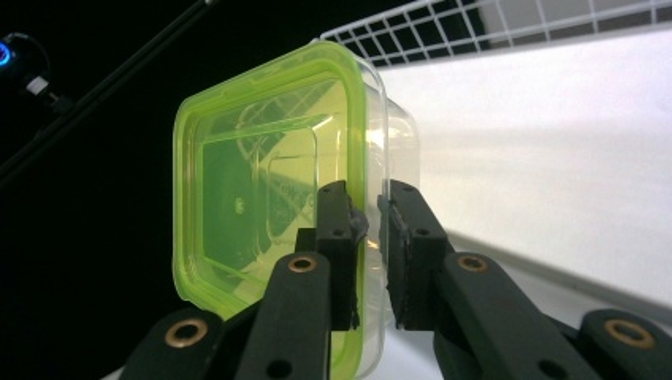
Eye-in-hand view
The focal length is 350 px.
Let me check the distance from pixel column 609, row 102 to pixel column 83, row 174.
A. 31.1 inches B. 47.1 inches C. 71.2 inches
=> B
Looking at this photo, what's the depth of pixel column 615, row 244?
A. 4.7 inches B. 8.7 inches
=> A
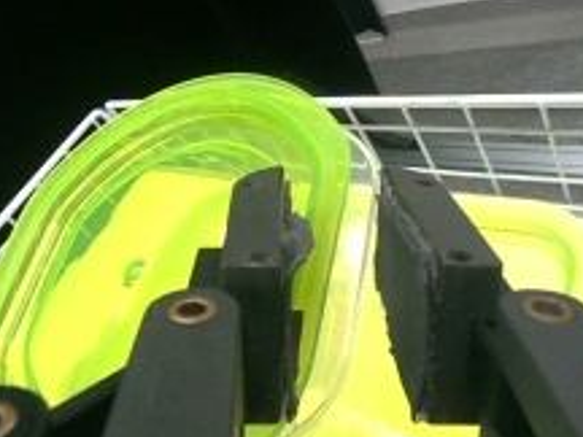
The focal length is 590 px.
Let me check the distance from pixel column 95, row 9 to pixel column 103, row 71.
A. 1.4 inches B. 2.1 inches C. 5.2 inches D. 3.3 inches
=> C
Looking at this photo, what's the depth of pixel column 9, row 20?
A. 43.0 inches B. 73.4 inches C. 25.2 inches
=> A
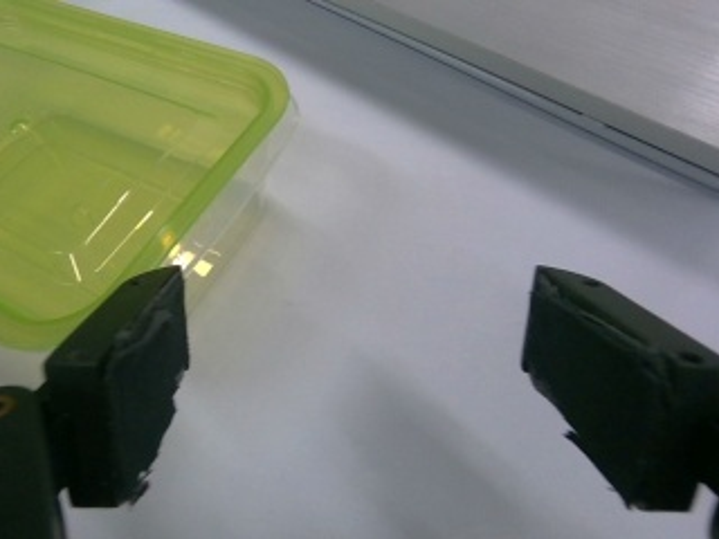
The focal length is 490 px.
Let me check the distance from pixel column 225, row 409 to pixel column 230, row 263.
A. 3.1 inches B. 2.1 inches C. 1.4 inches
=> B
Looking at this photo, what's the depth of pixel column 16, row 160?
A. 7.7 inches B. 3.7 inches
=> A
